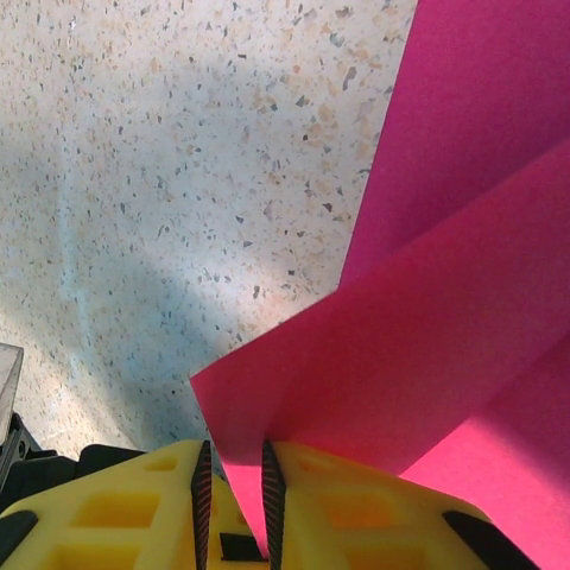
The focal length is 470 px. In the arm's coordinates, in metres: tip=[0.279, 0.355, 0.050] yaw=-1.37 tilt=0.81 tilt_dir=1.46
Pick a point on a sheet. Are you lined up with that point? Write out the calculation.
Sheet: at (466, 309)
Going straight down, the gripper lands at: (239, 461)
Offset right in the image ≈ 0.032 m
Offset up in the image ≈ 0.032 m
Image right, in the arm's axes = (cos(yaw), sin(yaw)) = (cos(-1.37), sin(-1.37)) = (0.199, -0.980)
Image up, in the arm's axes = (-sin(yaw), cos(yaw)) = (0.980, 0.199)
Move = offset right × image right + offset up × image up = 0.032 × (0.199, -0.980) + 0.032 × (0.980, 0.199) = (0.038, -0.025) m
Target = tip + move = (0.279, 0.355) + (0.038, -0.025) = (0.317, 0.330) m
Distance to move = √(0.038² + (-0.025)²) = 0.045 m
Lined up (within 0.02 m)? 0.045 ≥ 0.02, so no
